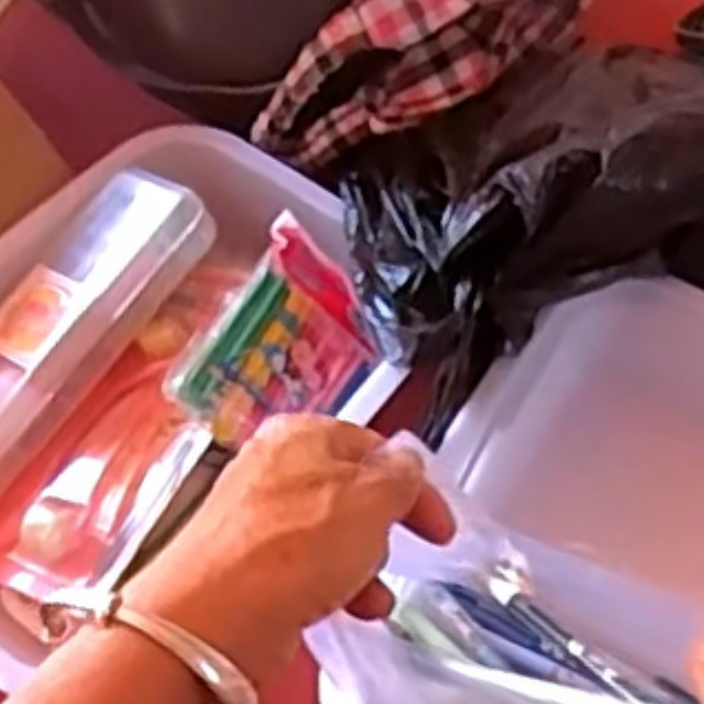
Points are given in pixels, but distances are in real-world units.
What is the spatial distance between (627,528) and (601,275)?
189 millimetres

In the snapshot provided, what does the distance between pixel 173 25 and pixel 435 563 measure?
334 mm

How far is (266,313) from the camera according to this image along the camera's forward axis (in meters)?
0.63

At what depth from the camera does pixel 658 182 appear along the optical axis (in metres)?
0.56

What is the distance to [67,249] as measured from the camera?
0.67 m

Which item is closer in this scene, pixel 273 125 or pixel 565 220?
pixel 565 220

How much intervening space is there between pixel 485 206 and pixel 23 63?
1.135 ft

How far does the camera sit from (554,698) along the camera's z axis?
1.587 feet

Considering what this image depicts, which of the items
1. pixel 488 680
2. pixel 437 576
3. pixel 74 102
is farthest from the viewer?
pixel 74 102

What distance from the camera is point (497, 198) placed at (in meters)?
0.55

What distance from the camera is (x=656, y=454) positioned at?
0.71 m

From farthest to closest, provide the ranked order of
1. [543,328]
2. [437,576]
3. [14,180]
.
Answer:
[14,180]
[543,328]
[437,576]

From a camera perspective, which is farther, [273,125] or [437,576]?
[273,125]

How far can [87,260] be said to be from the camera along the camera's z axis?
0.67 meters

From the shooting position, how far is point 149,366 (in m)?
0.67

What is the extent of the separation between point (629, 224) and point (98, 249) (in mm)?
284

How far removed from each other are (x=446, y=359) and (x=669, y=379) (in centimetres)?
19.7

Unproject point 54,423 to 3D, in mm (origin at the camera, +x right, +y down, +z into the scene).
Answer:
(-148, 36, 637)

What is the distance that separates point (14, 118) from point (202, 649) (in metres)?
0.43

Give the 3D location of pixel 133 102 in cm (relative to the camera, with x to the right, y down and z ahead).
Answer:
(-13.9, -15.9, 80.0)

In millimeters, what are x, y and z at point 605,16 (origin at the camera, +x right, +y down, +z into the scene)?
(164, -218, 791)

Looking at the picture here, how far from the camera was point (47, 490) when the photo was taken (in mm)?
617
